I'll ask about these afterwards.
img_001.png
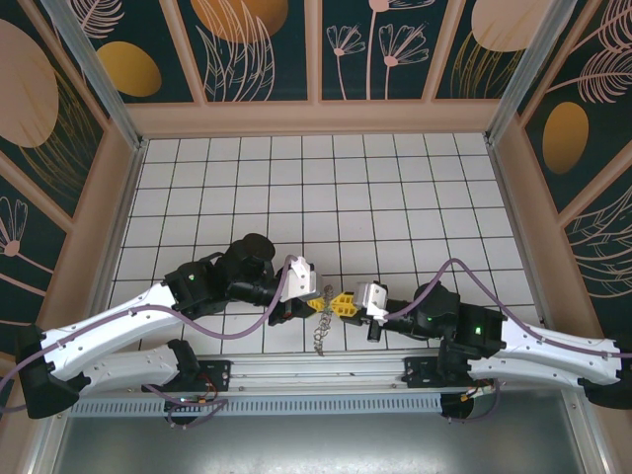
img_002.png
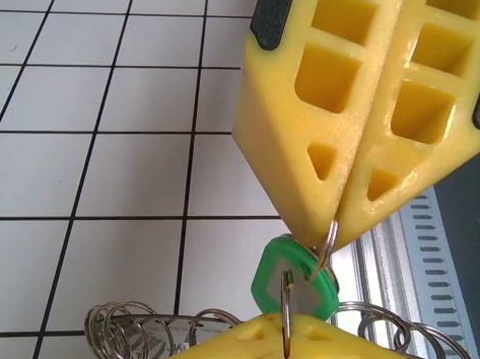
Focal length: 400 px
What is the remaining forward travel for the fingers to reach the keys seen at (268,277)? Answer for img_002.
About 2.1 cm

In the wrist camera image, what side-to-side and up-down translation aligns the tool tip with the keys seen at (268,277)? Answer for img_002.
0.4 cm left, then 0.1 cm up

